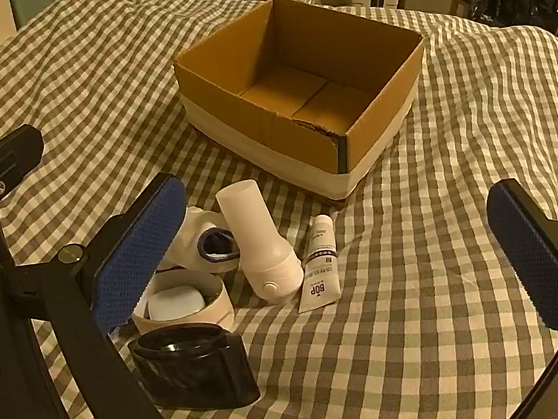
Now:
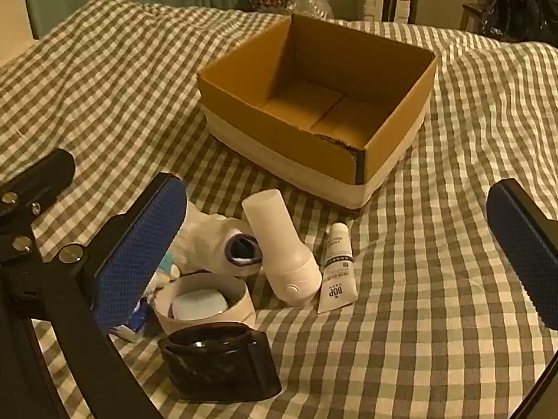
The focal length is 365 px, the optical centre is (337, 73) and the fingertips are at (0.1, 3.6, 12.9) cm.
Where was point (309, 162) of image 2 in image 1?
[289, 150]
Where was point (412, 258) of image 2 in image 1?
[400, 253]
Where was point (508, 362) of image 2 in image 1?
[505, 367]
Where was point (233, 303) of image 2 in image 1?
[209, 301]
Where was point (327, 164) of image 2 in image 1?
[309, 153]
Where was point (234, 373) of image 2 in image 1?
[207, 379]
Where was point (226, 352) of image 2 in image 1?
[198, 356]
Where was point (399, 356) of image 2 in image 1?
[385, 361]
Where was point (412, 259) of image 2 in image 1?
[400, 254]
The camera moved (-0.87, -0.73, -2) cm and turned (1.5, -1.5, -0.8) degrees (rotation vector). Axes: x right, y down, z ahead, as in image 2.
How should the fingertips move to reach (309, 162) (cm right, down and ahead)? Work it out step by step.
Same point in image 1: (289, 150)
Lens distortion: too large to triangulate
Estimated depth: about 33.5 cm
Right of the camera: about -2.7 cm
Down from the camera: about 8.3 cm
Offset = (right, down, depth) - fingertips = (-2.7, 8.3, 33.5) - (0.1, 3.6, 12.9) = (-2.8, 4.7, 20.6) cm
Between the fingers? no
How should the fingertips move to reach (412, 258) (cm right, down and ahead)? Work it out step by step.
Same point in image 1: (400, 253)
Lens distortion: too large to triangulate
Estimated depth: about 26.4 cm
Right of the camera: about 6.1 cm
Down from the camera: about 15.0 cm
Offset = (right, down, depth) - fingertips = (6.1, 15.0, 26.4) - (0.1, 3.6, 12.9) = (6.0, 11.4, 13.5) cm
Between the fingers? no
